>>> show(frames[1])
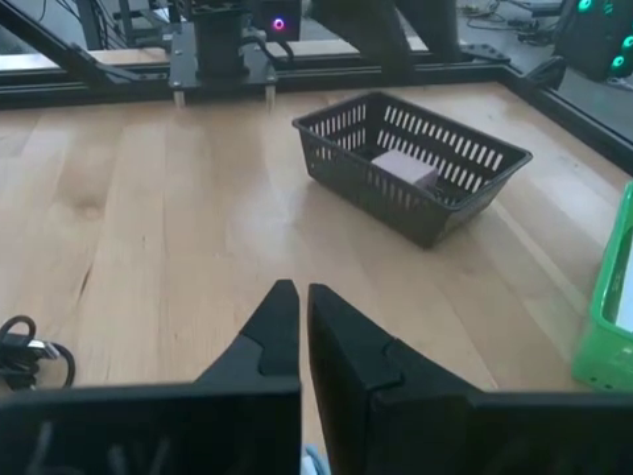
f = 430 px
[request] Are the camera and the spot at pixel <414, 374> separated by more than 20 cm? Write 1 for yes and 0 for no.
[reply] 0
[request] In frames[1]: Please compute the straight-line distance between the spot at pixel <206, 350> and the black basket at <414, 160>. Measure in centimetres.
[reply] It comes to 23.5 cm.
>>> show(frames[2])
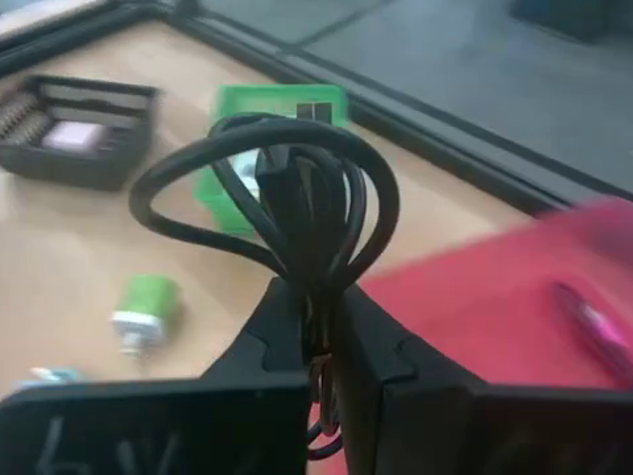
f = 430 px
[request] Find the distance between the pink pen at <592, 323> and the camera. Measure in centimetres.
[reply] Approximately 31.3 cm.
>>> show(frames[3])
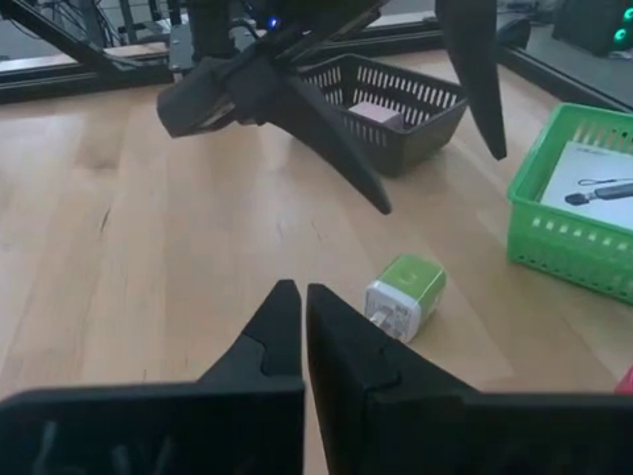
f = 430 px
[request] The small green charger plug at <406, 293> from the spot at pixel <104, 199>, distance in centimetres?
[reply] Approximately 26.9 cm.
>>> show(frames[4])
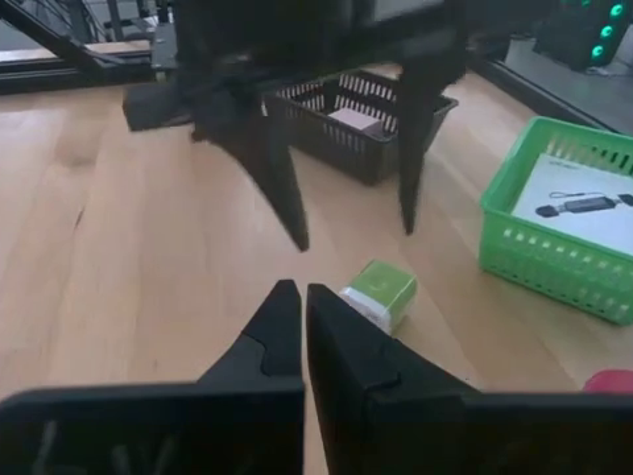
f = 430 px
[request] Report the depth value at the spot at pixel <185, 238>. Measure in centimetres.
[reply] I'd estimate 31.9 cm.
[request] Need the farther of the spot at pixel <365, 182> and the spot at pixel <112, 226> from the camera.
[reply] The spot at pixel <365, 182> is further.
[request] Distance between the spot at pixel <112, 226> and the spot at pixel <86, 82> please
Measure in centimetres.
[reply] Best guess: 30.7 cm.
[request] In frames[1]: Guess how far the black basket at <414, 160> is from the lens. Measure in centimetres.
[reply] It's about 37.4 cm away.
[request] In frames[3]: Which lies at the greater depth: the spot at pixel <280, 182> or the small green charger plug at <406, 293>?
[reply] Farther: the spot at pixel <280, 182>
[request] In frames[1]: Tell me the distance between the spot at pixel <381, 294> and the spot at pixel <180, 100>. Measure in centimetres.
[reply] Somewhere around 33.4 cm.
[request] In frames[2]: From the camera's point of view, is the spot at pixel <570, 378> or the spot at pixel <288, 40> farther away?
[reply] I think the spot at pixel <288, 40>.
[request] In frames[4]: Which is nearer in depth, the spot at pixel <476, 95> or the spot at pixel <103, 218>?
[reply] the spot at pixel <103, 218>
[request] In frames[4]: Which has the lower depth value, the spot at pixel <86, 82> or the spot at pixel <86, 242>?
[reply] It's the spot at pixel <86, 242>.
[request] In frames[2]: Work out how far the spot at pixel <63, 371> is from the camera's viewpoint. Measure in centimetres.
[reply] The spot at pixel <63, 371> sits about 27.4 cm away.
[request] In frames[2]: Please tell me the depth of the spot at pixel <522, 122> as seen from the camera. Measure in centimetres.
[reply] About 200.9 cm from the camera.
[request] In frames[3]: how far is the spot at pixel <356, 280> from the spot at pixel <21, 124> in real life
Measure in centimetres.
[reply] That's roughly 44.3 cm.
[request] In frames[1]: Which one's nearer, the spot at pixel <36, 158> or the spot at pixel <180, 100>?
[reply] the spot at pixel <36, 158>
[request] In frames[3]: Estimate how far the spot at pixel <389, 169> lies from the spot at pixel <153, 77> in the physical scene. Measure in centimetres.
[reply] They're about 36.1 cm apart.
